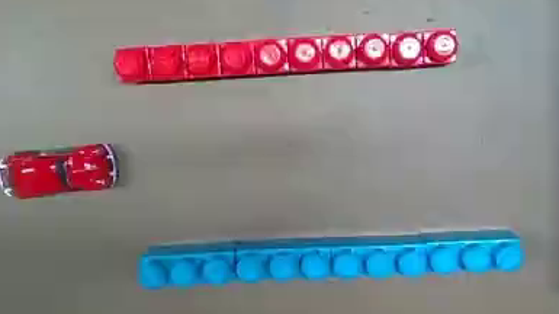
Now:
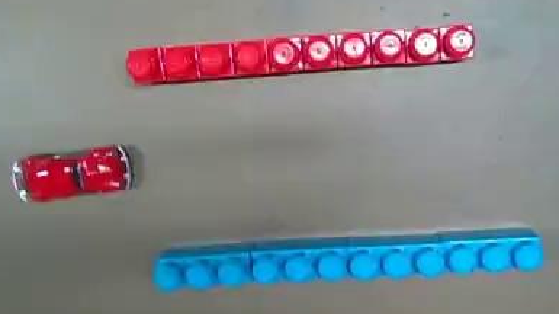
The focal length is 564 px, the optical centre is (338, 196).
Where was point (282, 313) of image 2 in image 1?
[266, 312]
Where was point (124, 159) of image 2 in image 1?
[110, 157]
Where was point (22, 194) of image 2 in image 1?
[7, 191]
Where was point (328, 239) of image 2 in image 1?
[312, 238]
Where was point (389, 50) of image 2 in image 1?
[374, 53]
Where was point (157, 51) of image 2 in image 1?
[145, 51]
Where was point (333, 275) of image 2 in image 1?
[316, 274]
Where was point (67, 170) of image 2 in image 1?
[53, 167]
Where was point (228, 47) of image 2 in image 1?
[215, 48]
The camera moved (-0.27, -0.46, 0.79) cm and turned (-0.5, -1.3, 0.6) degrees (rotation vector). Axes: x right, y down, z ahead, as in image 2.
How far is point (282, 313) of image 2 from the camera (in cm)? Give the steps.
In image 1: (266, 312)
Lens distortion: small
Corrected for the turn = (266, 312) rotated by (0.5, 1.3, -0.6) degrees = (280, 307)
Disparity in y = 307 − 313 = -6 px, too small to triangulate
Estimated depth ≈ 59.8 cm
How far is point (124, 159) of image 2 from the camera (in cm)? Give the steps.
In image 1: (110, 157)
Lens distortion: small
Corrected for the turn = (110, 157) rotated by (0.5, 1.3, -0.6) degrees = (124, 155)
Disparity in y = 155 − 159 = -4 px, too small to triangulate
Estimated depth ≈ 54.3 cm
